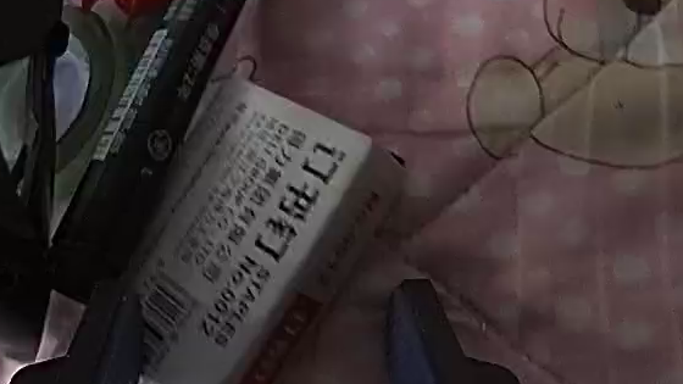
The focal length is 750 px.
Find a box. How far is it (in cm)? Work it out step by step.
Position in the image: (275, 199)
Endpoints: (154, 240), (303, 337)
Size in the image = √((303 - 154)² + (337 - 240)²) = 178 px
Real size ≈ 3.3 cm
Depth = focal length × real size / size in the image = 750 × 3.3 / 178 = 13.9 cm
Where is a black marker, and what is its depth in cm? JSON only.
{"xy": [118, 193], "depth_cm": 13.6}
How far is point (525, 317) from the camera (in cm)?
11.5
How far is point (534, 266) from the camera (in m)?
0.12
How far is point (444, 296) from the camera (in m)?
0.12
